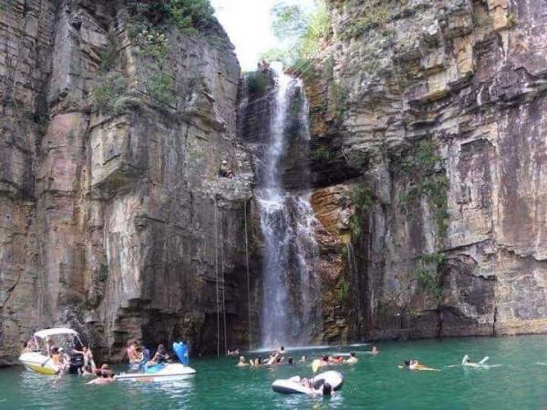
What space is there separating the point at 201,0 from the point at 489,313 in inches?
802

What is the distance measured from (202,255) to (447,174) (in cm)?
1322

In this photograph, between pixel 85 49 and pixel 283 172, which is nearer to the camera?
pixel 85 49

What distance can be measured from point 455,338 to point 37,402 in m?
19.6

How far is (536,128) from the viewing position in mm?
27922

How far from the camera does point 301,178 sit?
33500 millimetres

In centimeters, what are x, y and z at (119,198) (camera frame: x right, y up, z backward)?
(-618, 27, -2511)

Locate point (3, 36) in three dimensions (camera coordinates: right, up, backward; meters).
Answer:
(-11.33, 7.07, -26.27)

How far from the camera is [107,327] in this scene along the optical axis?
950 inches

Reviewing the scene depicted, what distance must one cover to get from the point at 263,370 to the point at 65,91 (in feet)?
48.6

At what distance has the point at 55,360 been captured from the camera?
21.3m

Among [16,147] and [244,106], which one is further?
[244,106]

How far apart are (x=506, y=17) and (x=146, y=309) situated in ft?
67.3

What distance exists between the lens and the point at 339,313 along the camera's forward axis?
28.4m

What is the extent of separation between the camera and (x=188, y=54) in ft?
96.9

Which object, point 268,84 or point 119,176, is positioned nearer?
point 119,176

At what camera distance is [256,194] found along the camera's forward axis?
30.6m

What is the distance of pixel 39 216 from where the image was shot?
25922 millimetres

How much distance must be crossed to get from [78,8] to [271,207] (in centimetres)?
1254

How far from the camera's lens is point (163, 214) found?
2480 cm

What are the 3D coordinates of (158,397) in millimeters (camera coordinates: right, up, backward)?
(-2853, -4785, -15508)
